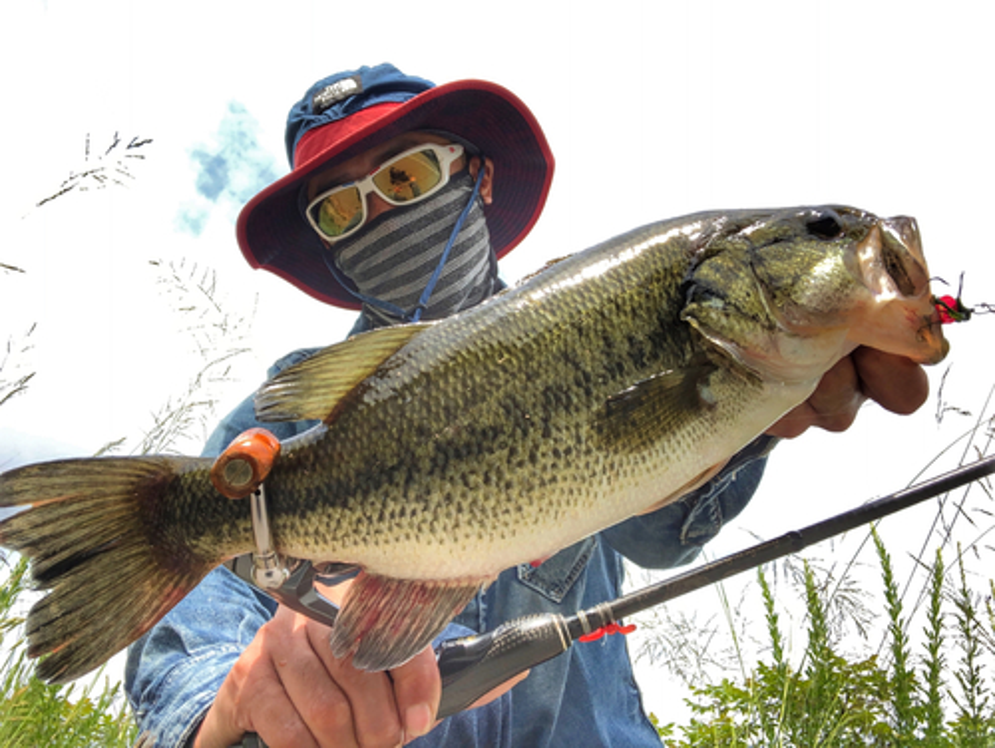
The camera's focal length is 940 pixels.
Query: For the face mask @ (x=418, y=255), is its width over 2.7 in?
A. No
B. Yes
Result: B. Yes
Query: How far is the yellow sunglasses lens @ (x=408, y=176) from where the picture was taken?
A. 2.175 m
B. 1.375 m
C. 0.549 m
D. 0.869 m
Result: D. 0.869 m
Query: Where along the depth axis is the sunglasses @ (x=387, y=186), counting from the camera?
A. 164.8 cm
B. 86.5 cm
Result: B. 86.5 cm
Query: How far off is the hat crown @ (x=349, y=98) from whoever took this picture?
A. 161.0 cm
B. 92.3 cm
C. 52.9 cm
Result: B. 92.3 cm
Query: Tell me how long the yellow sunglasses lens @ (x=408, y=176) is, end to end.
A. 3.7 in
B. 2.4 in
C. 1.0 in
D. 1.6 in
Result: B. 2.4 in
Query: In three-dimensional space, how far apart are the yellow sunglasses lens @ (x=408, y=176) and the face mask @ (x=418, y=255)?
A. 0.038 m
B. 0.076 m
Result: B. 0.076 m
